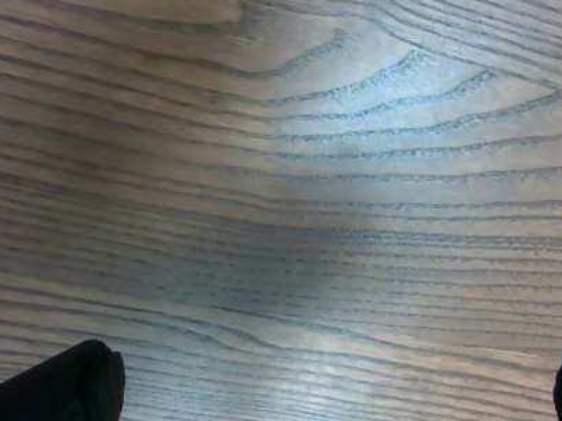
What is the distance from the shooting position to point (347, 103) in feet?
0.573

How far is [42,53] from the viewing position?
0.557ft

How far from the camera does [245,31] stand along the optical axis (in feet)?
0.551

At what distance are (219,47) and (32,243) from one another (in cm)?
10.5

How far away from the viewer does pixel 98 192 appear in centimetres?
18.2

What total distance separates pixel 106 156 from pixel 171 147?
0.024m

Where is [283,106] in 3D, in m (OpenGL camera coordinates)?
(0.001, 0.040, -0.175)

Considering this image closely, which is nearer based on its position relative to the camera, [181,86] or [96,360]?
[96,360]

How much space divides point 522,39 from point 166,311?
7.17 inches

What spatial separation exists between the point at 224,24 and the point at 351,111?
2.23 inches

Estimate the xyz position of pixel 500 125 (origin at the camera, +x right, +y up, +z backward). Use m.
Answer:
(0.090, 0.035, -0.177)

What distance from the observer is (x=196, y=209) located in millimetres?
184

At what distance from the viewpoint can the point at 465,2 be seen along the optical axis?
6.53 inches

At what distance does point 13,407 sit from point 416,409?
18.4cm

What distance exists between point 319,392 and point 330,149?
0.110 metres

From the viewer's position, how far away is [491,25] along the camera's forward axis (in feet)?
0.551

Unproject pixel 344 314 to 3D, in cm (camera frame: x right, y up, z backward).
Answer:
(2.8, -4.6, -19.6)

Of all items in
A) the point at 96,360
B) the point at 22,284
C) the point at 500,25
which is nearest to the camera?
the point at 96,360

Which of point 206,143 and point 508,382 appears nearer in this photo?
point 206,143

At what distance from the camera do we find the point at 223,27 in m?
0.168

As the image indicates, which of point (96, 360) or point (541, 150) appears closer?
point (96, 360)

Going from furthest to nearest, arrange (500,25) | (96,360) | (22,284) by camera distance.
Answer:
(22,284), (500,25), (96,360)

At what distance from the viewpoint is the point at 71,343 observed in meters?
0.196
